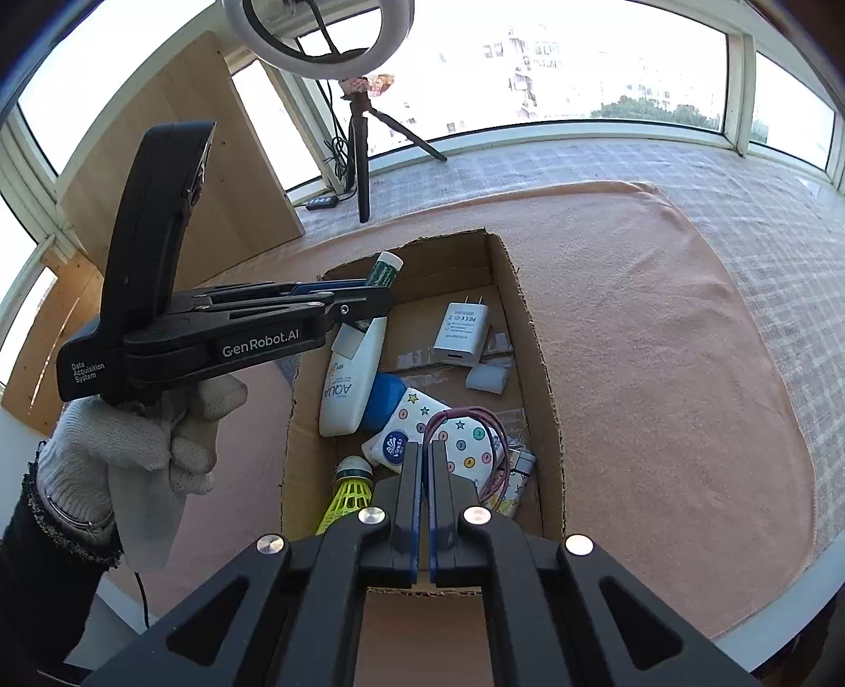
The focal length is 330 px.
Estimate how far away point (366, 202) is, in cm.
42.8
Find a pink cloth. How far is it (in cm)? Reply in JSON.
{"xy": [659, 344], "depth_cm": 23.2}
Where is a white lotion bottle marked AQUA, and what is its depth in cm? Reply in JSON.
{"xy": [350, 381], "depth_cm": 24.6}
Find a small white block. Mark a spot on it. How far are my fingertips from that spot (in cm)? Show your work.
Where the fingertips would meet: at (426, 457), depth ~ 12.9 cm
Small white block: at (486, 378), depth ~ 24.8 cm
Forward = object depth - fingertip depth = 24.8 - 12.9 = 11.9 cm
Right of the fingertips ~ 4.7 cm
Down from the fingertips ~ -2.8 cm
Straight-line distance = sqrt(forward**2 + right**2 + down**2) = sqrt(11.9**2 + 4.7**2 + (-2.8)**2) = 13.1 cm
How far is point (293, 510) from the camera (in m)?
0.192
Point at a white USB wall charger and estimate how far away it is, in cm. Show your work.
Pixel: (462, 332)
Edges: (453, 363), (470, 303)
Apparent span = sqrt((470 - 453)**2 + (363 - 303)**2) = 62 px
Physical span ~ 5.2 cm
Depth = focal length * physical span / apparent span = 330 * 5.2 / 62 = 27.7 cm
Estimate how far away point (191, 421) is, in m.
0.128
